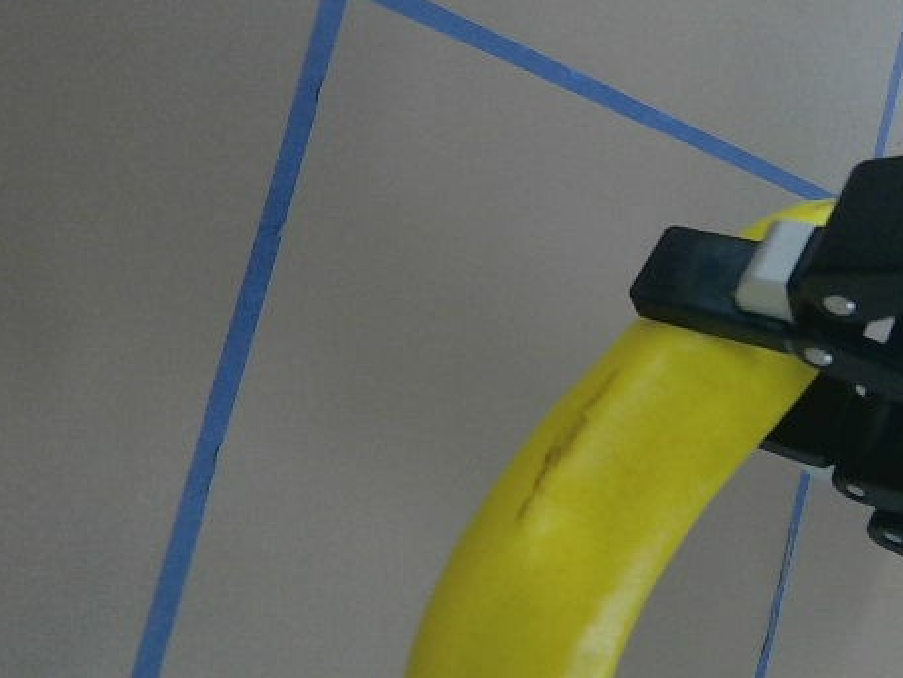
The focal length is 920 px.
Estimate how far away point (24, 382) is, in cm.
30.2
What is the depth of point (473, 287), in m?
0.414
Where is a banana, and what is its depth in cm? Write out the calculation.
Pixel: (554, 568)
Edge pixels: (504, 474), (660, 574)
Apparent span = √((660 − 504)² + (574 − 474)²) = 185 px
Real span ≈ 3.8 cm
Distance from the camera = focal length × real span ÷ apparent span = 920 × 3.8 ÷ 185 = 18.9 cm
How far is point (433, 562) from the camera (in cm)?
41.6
